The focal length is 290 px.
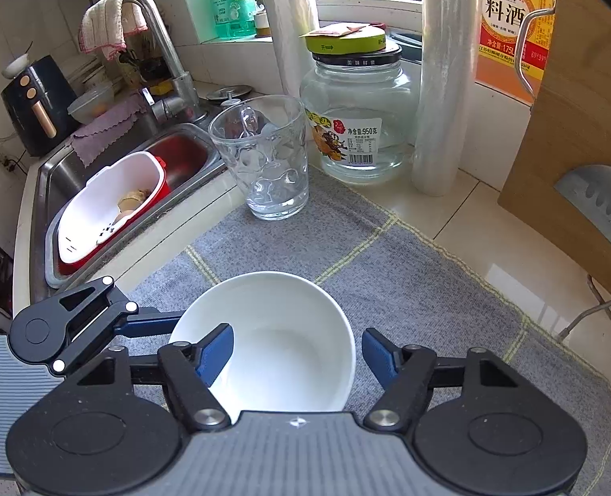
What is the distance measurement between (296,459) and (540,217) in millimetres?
220

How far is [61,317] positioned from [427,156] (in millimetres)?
315

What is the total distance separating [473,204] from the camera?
26.5cm

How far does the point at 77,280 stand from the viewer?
0.873 ft

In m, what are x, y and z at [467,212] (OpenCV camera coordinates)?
(0.161, -0.036, 0.260)

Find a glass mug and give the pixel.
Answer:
[264,161]

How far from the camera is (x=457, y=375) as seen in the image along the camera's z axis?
77 mm

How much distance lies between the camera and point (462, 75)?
7.03 inches

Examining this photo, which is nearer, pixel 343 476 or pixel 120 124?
pixel 343 476

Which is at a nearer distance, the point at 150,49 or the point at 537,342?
the point at 537,342

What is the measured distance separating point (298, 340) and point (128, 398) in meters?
0.11

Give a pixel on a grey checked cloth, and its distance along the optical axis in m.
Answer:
[407, 268], 0.228 m

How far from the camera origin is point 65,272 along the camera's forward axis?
0.31m

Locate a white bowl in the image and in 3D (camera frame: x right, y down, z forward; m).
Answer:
(284, 347), at (-0.012, 0.056, 0.158)

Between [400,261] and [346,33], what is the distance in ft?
0.65

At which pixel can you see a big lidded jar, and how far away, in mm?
(356,121), 236 mm

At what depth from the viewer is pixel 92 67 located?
795mm

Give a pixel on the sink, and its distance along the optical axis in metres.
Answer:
(61, 180), 0.585 metres

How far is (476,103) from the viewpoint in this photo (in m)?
0.23

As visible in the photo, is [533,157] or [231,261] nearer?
[533,157]

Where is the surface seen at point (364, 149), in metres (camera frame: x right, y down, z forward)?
(0.055, -0.092, 0.262)

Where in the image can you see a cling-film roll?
(439, 108)

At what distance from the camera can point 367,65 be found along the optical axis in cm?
20.9
